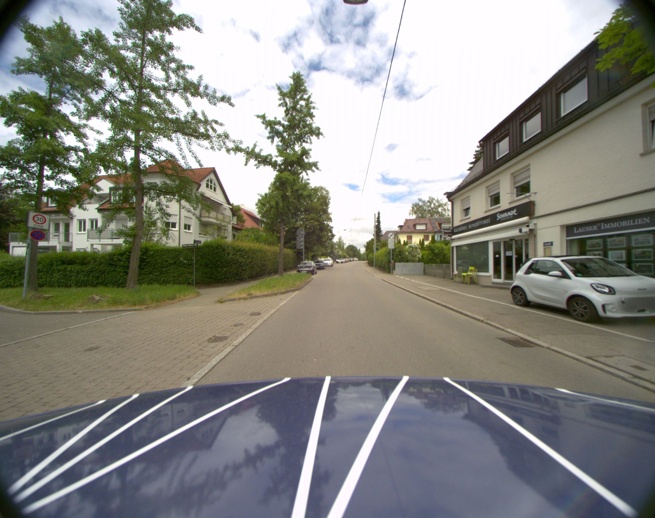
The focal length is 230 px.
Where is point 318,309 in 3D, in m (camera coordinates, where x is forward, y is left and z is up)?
(8.02, 0.35, -1.66)

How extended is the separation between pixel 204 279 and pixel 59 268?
8083 millimetres

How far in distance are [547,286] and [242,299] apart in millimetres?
9739

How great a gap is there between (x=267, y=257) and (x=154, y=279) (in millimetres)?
8078

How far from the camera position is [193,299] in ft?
32.2

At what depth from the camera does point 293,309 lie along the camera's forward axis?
796 centimetres

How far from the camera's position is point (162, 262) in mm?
12981

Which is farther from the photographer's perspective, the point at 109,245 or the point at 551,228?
the point at 109,245

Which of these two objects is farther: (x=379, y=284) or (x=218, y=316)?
(x=379, y=284)

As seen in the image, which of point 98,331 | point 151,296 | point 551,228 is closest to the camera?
point 98,331

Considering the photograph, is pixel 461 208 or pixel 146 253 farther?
pixel 461 208

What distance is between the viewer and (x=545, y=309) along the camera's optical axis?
6.30 metres

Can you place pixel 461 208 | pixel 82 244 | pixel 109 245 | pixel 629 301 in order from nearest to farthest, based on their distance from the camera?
pixel 629 301 → pixel 461 208 → pixel 109 245 → pixel 82 244

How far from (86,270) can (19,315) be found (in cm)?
698

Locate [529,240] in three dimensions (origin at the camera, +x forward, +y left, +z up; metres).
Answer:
(10.38, -9.08, 0.94)

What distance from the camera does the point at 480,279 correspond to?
1345 centimetres

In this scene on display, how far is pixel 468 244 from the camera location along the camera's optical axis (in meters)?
14.7

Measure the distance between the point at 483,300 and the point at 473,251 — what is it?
30247 millimetres

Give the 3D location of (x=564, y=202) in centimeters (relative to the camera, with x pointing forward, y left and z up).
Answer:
(872, -894, 224)

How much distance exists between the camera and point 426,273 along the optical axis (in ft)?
73.3

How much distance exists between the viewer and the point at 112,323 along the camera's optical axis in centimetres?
629

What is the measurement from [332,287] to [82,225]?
2653 cm

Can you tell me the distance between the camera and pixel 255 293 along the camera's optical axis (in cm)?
989
